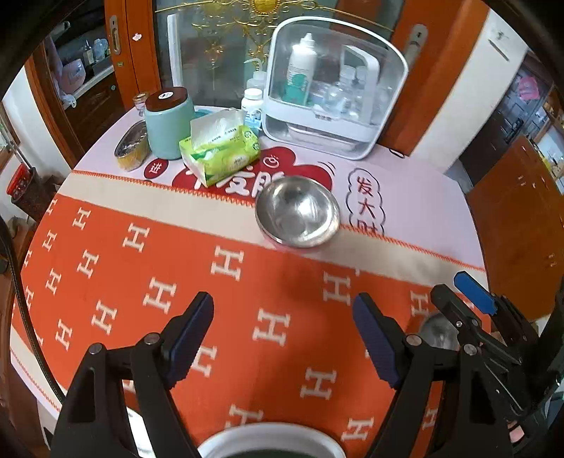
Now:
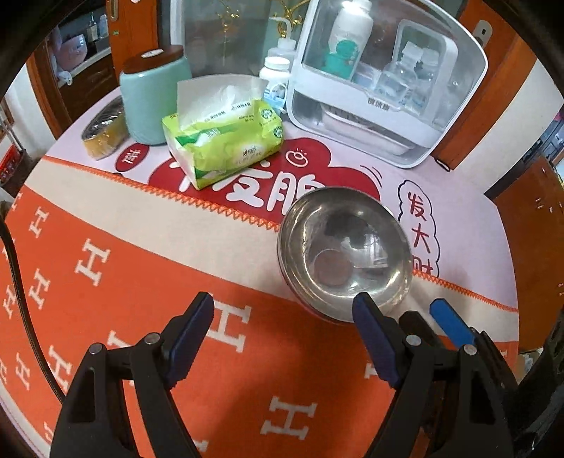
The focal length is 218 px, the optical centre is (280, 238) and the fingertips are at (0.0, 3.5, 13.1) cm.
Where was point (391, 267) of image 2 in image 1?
[325, 218]
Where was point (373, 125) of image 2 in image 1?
[323, 132]
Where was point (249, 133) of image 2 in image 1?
[237, 148]
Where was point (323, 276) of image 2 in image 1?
[286, 230]
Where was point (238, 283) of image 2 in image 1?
[236, 238]
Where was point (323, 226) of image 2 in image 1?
[281, 199]
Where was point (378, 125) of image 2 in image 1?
[326, 132]
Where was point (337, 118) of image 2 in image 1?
[297, 131]
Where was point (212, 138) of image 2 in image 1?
[214, 154]
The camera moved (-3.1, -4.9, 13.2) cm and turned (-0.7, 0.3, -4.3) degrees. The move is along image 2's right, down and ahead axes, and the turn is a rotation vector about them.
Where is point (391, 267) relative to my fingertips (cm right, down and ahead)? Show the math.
Same point in image 1: (325, 218)
Lens distortion: too large to triangulate
Estimated depth ≈ 16.2 cm
Right of the camera ≈ 9.2 cm
Down from the camera ≈ 2.4 cm
Offset = (right, down, depth) − fingertips = (9.2, 2.4, 16.2) − (0.0, 3.5, 13.1) = (9.2, -1.1, 3.1) cm
If I closed now, would that point be between the fingertips? no
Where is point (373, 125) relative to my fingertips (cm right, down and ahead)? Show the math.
Same point in image 1: (323, 132)
Lens distortion: too large to triangulate
Estimated depth ≈ 25.5 cm
Right of the camera ≈ 13.0 cm
Down from the camera ≈ -15.8 cm
Offset = (right, down, depth) − fingertips = (13.0, -15.8, 25.5) − (0.0, 3.5, 13.1) = (13.0, -19.3, 12.4) cm
If I closed now, would that point be between the fingertips? no
